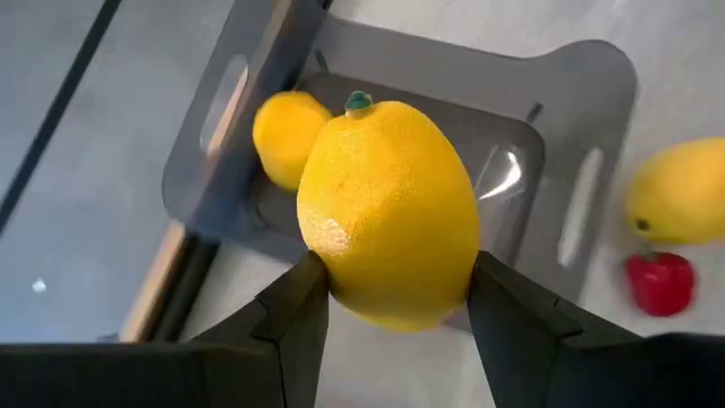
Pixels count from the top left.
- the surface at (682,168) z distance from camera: 17.6 cm.
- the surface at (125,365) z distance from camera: 3.5 cm.
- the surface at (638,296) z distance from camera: 20.1 cm.
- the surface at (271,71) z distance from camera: 22.3 cm.
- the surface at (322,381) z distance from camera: 23.2 cm.
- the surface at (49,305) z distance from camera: 110.8 cm.
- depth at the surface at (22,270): 114.0 cm.
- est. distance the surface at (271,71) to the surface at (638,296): 24.8 cm.
